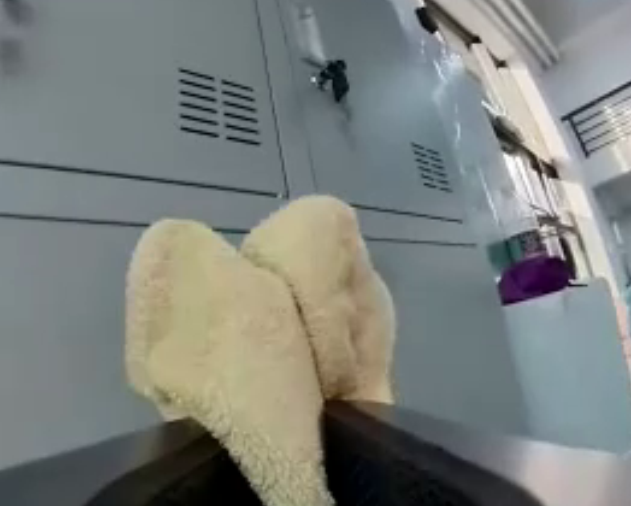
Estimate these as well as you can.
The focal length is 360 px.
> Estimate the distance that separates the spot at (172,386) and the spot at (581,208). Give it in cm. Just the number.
598.5
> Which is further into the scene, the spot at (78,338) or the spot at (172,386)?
spot at (78,338)
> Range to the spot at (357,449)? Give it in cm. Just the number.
8.5
